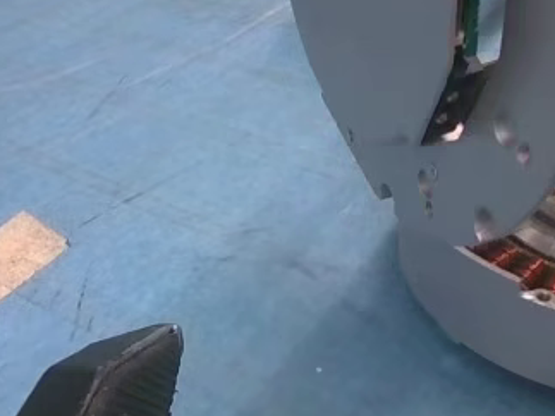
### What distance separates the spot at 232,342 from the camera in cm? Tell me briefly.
Approximately 15 cm.

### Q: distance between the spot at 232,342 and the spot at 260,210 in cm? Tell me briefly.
Just about 5 cm.

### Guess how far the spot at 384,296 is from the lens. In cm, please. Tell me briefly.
It's 16 cm away.

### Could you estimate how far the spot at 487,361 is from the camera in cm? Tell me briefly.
Looks like 14 cm.

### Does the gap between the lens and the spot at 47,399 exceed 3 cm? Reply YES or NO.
YES.

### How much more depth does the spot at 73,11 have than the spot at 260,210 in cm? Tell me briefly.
Something like 12 cm.

